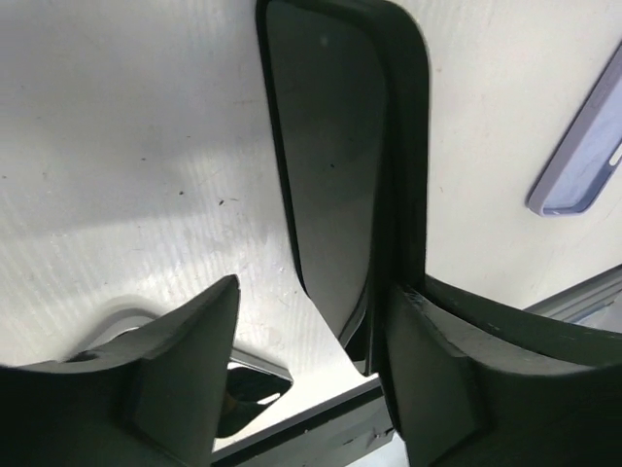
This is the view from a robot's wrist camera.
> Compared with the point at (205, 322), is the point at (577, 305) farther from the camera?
yes
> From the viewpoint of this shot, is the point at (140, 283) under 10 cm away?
no
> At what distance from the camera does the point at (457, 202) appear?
22.3 cm
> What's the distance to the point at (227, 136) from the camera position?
14.2 cm
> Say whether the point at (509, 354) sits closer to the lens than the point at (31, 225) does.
yes
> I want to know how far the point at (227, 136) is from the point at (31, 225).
7.6 cm
